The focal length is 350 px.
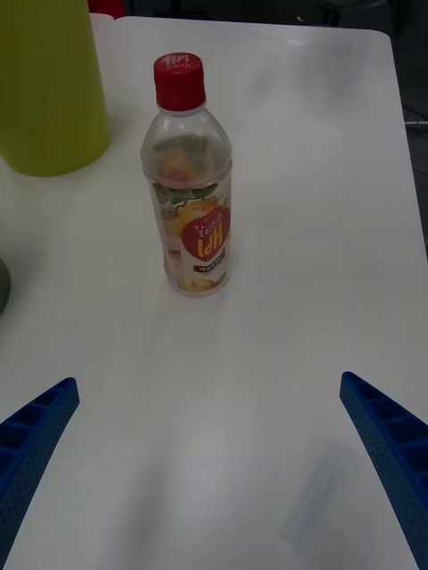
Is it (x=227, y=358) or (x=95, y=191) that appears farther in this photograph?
(x=95, y=191)

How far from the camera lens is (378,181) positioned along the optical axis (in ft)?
1.496

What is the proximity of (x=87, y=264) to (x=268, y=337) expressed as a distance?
0.213 meters

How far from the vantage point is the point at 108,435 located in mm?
288

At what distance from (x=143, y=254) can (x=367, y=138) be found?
1.223ft

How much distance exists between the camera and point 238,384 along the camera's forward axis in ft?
1.016

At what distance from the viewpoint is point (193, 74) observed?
20.5cm

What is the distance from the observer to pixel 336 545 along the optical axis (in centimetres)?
24.4

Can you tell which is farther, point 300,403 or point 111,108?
point 111,108

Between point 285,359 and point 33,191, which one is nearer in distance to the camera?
point 285,359

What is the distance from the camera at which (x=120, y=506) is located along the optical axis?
0.852 feet

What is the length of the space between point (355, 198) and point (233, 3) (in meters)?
2.992

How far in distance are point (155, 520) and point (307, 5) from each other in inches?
130.44

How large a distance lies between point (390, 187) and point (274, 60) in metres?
0.383

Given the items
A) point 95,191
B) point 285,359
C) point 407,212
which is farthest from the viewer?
point 95,191

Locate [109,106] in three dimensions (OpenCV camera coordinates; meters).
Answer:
(-0.172, -0.300, 0.577)

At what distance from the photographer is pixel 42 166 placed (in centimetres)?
46.5

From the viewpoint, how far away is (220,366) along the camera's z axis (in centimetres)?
31.9

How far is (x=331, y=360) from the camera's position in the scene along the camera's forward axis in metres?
0.320

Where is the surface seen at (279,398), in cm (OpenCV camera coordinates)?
(5.8, 9.7, 30.2)

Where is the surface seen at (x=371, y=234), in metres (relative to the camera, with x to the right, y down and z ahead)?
(0.184, -0.060, 0.404)

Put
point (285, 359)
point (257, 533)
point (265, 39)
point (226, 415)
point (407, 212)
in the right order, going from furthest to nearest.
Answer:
point (265, 39) → point (407, 212) → point (285, 359) → point (226, 415) → point (257, 533)

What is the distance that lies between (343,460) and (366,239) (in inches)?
9.50
